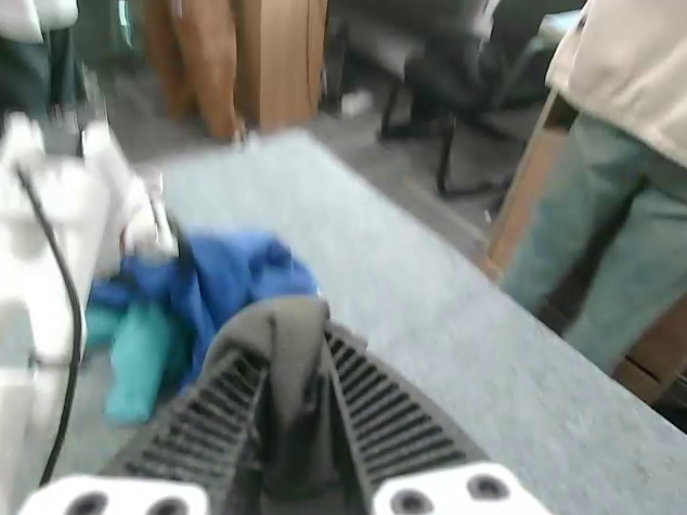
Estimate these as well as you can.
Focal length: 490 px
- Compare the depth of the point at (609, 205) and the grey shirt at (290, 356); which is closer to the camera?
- Looks like the grey shirt at (290, 356).
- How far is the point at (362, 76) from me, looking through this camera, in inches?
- Close to 97.3 in.
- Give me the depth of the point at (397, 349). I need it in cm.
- The depth is 48.4 cm.
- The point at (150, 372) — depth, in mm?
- 430 mm.
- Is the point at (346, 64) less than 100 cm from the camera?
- No.
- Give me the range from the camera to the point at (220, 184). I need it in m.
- I'd estimate 0.649 m.
